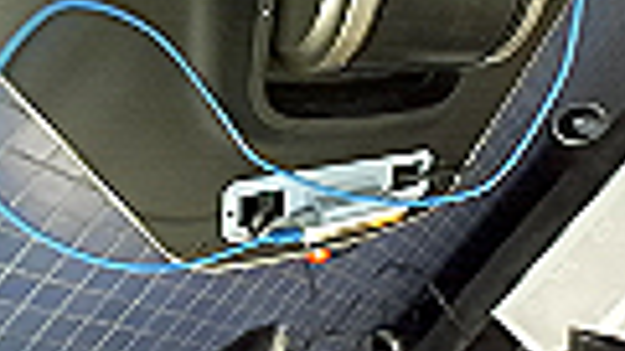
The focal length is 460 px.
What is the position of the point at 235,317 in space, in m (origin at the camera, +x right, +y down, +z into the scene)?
(-0.158, 0.292, 0.967)

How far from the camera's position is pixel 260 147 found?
358 millimetres

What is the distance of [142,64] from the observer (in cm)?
28.8

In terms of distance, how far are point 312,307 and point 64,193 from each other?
62.8 cm

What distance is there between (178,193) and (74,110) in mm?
90

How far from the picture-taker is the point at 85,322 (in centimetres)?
77.5

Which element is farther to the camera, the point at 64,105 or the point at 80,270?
the point at 80,270

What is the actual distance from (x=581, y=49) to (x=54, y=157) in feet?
3.913

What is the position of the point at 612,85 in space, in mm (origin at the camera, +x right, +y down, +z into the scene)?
(905, -273, 1347)

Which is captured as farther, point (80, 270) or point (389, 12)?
point (80, 270)

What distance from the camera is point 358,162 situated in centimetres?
42.0

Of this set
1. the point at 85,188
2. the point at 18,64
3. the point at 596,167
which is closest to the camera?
the point at 18,64

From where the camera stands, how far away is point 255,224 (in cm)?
35.0

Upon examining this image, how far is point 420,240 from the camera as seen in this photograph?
47.40 inches

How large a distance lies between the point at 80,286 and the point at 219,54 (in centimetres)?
58.2

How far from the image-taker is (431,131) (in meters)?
0.456

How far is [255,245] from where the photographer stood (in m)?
0.366
